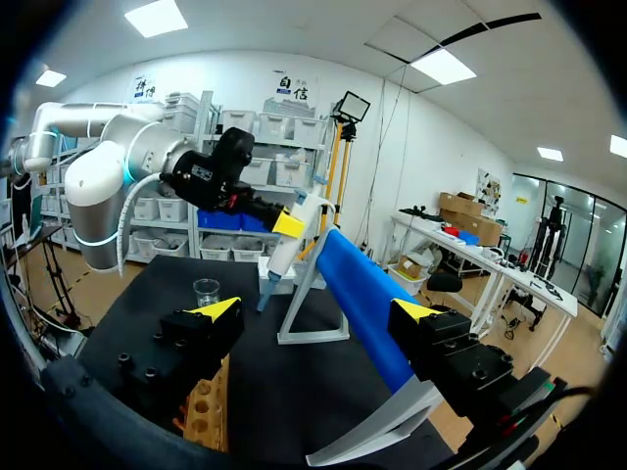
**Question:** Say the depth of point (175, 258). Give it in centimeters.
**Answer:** I'd say 66.4 cm.

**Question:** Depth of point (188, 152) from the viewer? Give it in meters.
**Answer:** I'd say 0.222 m.

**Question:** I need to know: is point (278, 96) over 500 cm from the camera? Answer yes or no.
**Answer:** no

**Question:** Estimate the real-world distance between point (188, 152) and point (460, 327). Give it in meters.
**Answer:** 0.314 m or so.

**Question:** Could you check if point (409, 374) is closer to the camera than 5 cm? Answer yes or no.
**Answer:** no

